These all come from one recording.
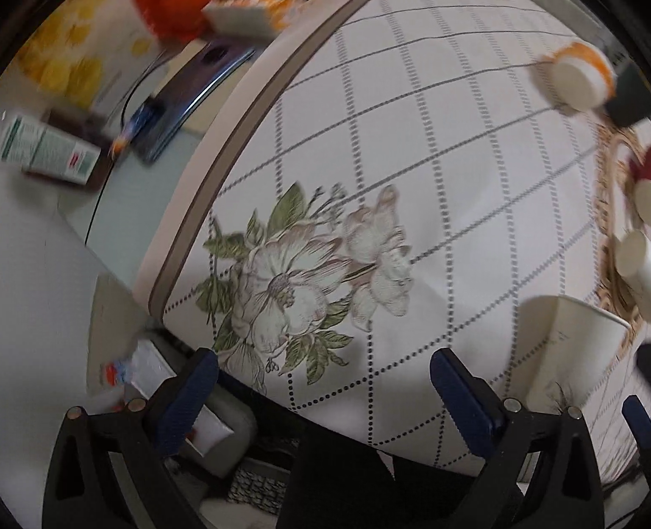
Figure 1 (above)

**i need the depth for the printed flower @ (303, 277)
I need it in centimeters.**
17.8 cm

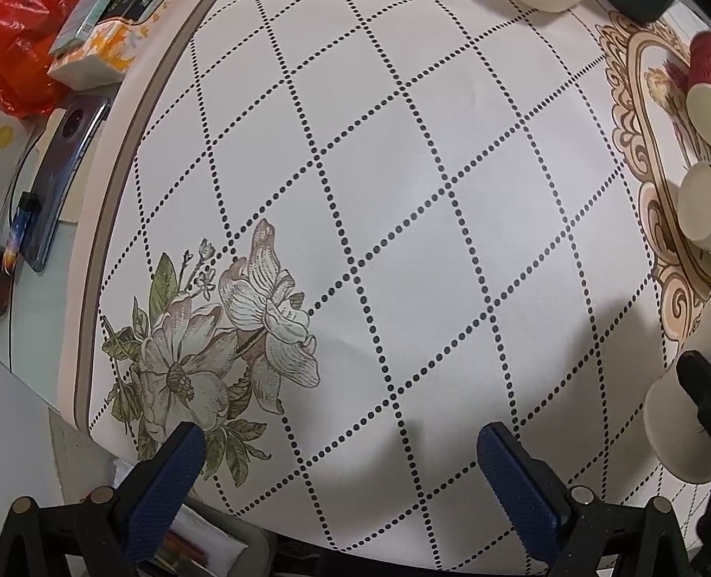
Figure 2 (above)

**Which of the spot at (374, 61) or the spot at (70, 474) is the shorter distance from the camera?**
the spot at (374, 61)

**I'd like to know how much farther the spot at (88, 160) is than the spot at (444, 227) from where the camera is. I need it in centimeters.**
3.3 cm

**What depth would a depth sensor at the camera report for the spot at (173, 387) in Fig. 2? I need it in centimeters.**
17.0 cm

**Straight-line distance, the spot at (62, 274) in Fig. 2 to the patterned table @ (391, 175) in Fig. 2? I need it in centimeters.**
25.6 cm

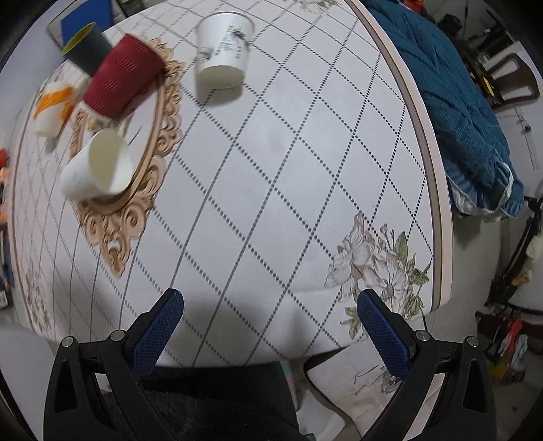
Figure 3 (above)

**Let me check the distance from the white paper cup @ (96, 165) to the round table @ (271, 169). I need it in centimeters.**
18.6 cm

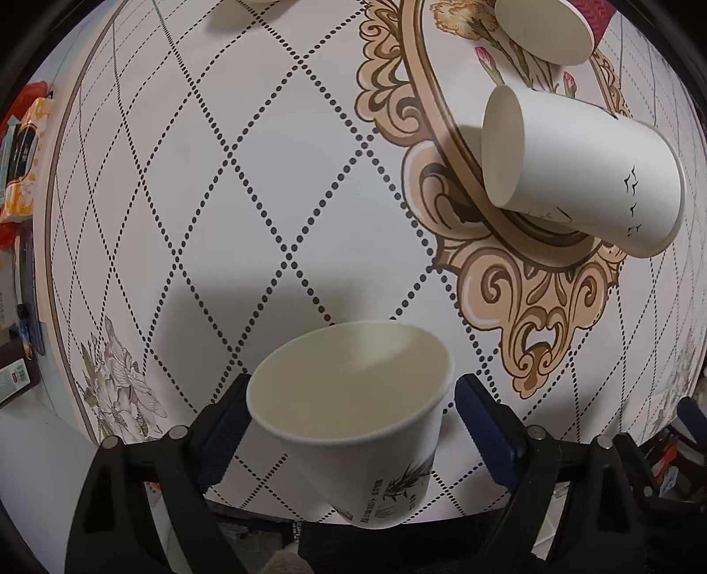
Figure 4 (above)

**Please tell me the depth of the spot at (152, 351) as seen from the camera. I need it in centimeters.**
14.1 cm

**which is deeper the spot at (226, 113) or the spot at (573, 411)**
the spot at (573, 411)

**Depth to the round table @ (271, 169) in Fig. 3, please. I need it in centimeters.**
21.1 cm

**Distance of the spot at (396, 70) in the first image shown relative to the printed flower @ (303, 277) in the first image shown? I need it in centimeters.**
19.3 cm

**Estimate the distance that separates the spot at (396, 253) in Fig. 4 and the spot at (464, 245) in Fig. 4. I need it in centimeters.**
3.3 cm

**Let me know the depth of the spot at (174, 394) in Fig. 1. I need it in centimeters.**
7.0 cm

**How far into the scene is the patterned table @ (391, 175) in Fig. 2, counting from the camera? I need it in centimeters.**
16.0 cm

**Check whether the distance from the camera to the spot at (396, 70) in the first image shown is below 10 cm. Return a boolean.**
false

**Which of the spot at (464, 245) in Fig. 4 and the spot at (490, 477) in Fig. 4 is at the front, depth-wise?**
the spot at (464, 245) in Fig. 4

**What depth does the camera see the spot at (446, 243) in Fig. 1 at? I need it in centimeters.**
16.6 cm

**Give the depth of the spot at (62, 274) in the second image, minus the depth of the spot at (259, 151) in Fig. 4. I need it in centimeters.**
7.7 cm

